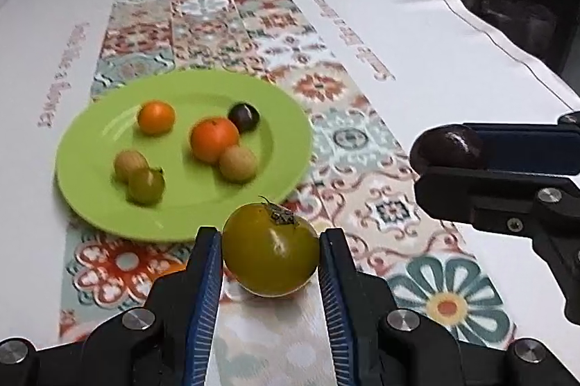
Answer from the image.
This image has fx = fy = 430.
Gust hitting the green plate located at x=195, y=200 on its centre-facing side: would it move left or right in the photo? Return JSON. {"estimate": "left"}
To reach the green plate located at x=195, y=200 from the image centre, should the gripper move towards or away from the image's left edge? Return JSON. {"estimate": "towards"}
